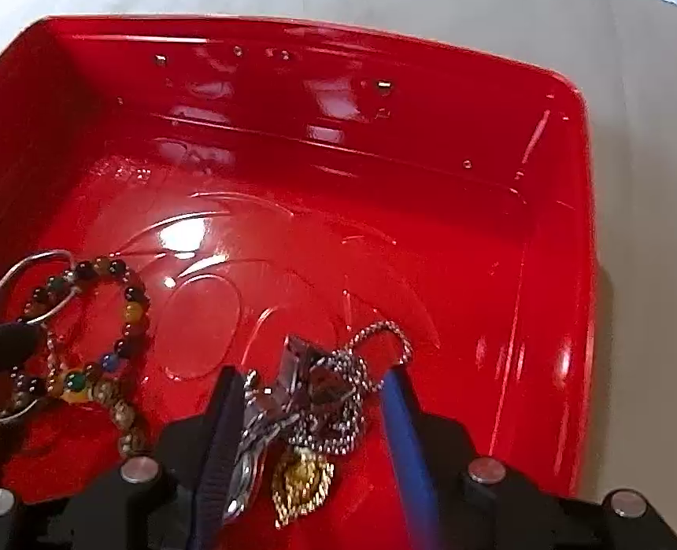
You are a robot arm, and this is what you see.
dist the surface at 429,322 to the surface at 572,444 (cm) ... 8.9
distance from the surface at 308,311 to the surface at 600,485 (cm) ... 13.0
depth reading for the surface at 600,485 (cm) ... 14.7
